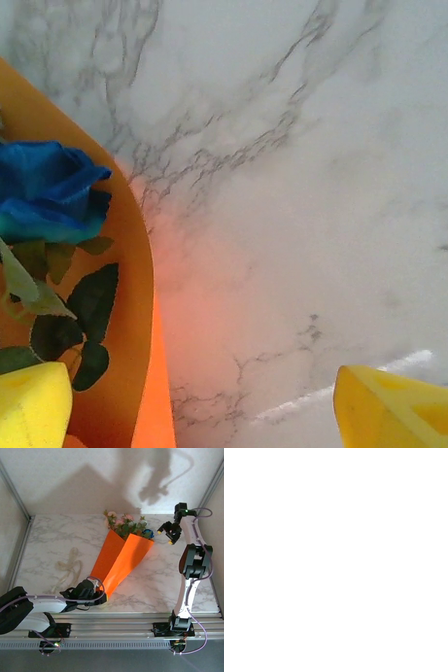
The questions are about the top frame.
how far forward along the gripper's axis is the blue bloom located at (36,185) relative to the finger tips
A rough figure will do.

Something like 3 inches.

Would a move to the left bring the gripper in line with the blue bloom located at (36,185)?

yes

